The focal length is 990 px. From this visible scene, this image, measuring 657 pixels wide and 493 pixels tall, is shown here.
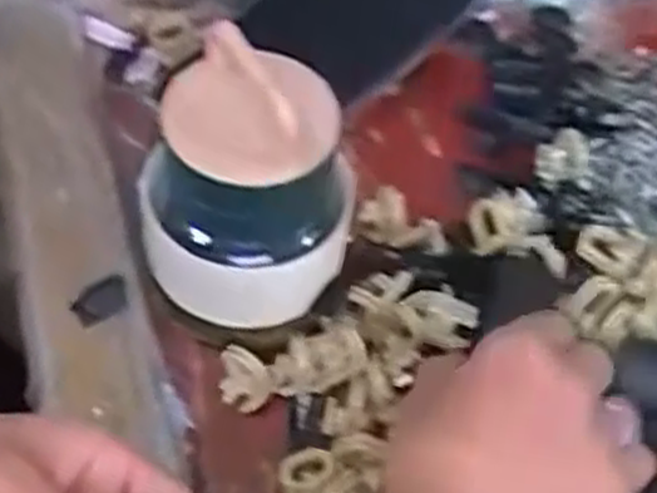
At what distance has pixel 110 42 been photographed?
1.635 ft

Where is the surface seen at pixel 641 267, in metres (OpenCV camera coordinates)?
(0.136, 0.009, 0.430)

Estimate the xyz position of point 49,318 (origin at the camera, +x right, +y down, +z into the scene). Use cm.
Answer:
(-11.2, 2.9, 39.9)

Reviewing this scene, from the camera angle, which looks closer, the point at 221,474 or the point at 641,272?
the point at 221,474

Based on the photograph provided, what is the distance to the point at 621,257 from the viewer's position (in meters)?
0.427

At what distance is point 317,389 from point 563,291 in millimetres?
111

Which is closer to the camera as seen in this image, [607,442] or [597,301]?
[607,442]

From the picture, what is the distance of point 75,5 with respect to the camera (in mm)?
498

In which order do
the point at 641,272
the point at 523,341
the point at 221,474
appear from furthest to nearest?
the point at 641,272 → the point at 221,474 → the point at 523,341

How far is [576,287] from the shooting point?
0.416 meters

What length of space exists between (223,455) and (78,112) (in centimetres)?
17.5

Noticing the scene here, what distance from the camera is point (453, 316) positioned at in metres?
0.402

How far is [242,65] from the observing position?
1.088 feet

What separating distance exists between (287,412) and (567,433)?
125 millimetres

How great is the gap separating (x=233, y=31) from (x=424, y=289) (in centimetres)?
13.7

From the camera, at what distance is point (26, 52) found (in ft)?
1.558

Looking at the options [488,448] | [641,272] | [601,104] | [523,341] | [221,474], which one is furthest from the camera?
[601,104]

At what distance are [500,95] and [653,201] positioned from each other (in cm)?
9.4

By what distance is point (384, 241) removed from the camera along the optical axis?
450 millimetres

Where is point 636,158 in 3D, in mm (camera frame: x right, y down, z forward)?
(146, -42, 470)

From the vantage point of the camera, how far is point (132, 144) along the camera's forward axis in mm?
470

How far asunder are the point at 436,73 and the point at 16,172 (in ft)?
0.707

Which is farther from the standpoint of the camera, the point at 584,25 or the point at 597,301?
the point at 584,25
